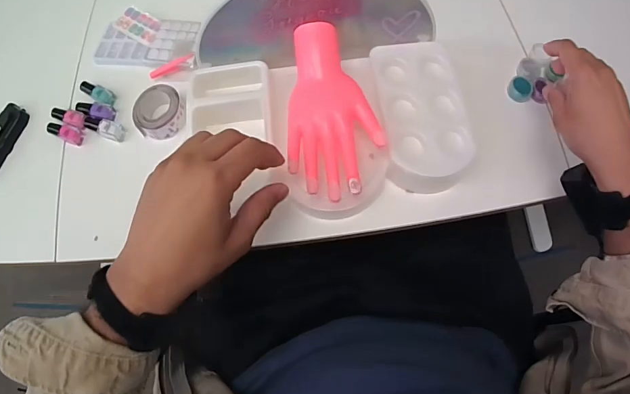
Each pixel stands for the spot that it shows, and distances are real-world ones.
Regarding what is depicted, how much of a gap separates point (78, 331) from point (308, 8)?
1.110 ft

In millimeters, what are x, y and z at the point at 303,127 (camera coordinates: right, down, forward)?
(-10, -64, 377)

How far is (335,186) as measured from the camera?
36.2 centimetres

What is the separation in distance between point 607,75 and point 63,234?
613 millimetres

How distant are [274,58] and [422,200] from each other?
0.21 m

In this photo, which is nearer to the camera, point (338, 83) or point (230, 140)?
point (230, 140)

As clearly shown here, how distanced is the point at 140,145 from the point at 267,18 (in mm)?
211

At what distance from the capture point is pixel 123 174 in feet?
1.46

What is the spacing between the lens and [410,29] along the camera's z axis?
39.9 cm

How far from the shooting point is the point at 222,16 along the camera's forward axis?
35.6 cm

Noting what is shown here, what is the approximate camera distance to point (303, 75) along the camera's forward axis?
0.39 meters

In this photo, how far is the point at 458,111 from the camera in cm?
40.2

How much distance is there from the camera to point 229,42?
39.8cm

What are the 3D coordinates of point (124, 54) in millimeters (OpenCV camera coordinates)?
(-258, -186, 493)

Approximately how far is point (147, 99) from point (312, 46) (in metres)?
0.20

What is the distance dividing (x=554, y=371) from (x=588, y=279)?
0.15 metres

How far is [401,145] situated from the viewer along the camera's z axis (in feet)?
1.30

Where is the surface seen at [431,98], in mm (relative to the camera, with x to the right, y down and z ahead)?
(120, -100, 407)

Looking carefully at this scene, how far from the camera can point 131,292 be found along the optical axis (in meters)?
0.26
